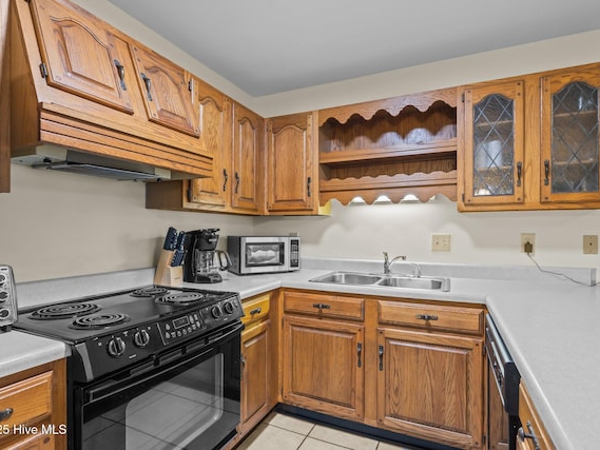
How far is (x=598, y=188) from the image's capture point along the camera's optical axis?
1.76 m

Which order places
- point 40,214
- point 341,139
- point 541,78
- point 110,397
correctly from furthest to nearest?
1. point 341,139
2. point 541,78
3. point 40,214
4. point 110,397

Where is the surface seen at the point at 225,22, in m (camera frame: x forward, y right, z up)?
(1.97, -0.43, 1.17)

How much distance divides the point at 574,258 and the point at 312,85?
221cm

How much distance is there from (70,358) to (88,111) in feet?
2.90

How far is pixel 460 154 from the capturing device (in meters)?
2.06

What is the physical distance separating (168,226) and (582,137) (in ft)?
8.12

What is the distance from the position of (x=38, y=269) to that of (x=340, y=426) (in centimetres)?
182

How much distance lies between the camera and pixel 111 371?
112 centimetres

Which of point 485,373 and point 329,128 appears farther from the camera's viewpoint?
point 329,128

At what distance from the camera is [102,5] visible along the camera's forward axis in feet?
5.91

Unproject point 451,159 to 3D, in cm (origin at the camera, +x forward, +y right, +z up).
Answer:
(234, 106, 45)

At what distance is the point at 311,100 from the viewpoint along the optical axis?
2.83 metres

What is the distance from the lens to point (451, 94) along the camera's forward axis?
2124 mm

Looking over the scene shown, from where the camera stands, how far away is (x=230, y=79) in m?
2.73

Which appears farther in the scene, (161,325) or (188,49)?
(188,49)

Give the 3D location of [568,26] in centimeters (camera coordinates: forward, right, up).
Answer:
(197, 159, 117)

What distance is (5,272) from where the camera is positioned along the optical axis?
3.76 feet

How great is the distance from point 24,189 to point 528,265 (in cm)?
277

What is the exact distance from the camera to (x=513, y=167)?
6.37ft

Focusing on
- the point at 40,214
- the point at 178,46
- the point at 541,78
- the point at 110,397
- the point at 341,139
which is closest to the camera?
the point at 110,397

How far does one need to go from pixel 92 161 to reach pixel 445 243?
2.15m

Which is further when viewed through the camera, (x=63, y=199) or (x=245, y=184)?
(x=245, y=184)
